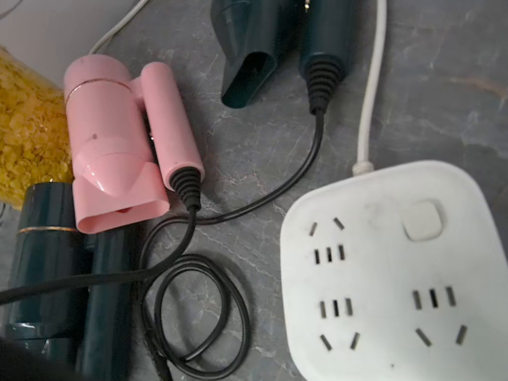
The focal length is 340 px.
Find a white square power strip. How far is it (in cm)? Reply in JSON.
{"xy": [401, 310], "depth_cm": 14.7}
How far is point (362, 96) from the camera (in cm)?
21.9
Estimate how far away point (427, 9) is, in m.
0.212
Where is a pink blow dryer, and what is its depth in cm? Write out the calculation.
Position in the image: (119, 184)
Edges: (71, 146), (193, 136)
Size in the image = √((193 − 71)² + (146 − 136)²) = 122 px
Physical size ≈ 9.9 cm
Distance = focal length × physical size ÷ size in the image = 340 × 9.9 ÷ 122 = 27.6 cm
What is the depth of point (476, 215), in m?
0.142
